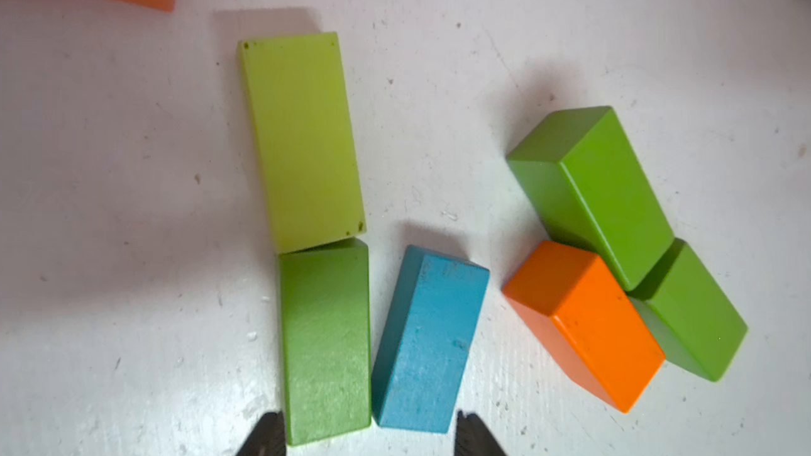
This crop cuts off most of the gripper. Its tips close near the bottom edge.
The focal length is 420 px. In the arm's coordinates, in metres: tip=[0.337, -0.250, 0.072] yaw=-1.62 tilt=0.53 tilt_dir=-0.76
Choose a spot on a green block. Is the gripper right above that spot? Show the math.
Green block: at (326, 341)
Going straight down, the gripper lands at: (316, 353)
Error right in the picture ≈ 0.004 m
Error up in the picture ≈ 0.003 m
Picture right, in the arm's axes = (cos(yaw), sin(yaw)) = (cos(-1.62), sin(-1.62)) = (-0.049, -0.999)
Picture up, in the arm's axes = (-sin(yaw), cos(yaw)) = (0.999, -0.049)
Move = error right * picture right + error up * picture up = 0.004 * (-0.049, -0.999) + 0.003 * (0.999, -0.049) = (0.003, -0.004) m
Goal = tip + move = (0.337, -0.250) + (0.003, -0.004) = (0.340, -0.254) m
Length of the move = sqrt(0.003^2 + (-0.004)^2) = 0.005 m
Lined up (within 0.02 m)? 0.005 < 0.02, so yes
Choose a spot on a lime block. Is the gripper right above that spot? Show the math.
Lime block: at (302, 141)
Going straight down, the gripper lands at: (316, 353)
Error right in the picture ≈ -0.004 m
Error up in the picture ≈ 0.064 m
Picture right, in the arm's axes = (cos(yaw), sin(yaw)) = (cos(-1.62), sin(-1.62)) = (-0.049, -0.999)
Picture up, in the arm's axes = (-sin(yaw), cos(yaw)) = (0.999, -0.049)
Move = error right * picture right + error up * picture up = -0.004 * (-0.049, -0.999) + 0.064 * (0.999, -0.049) = (0.064, 0.001) m
Goal = tip + move = (0.337, -0.250) + (0.064, 0.001) = (0.401, -0.249) m
Length of the move = sqrt(0.064^2 + 0.001^2) = 0.064 m
Lined up (within 0.02 m)? 0.064 >= 0.02, so no
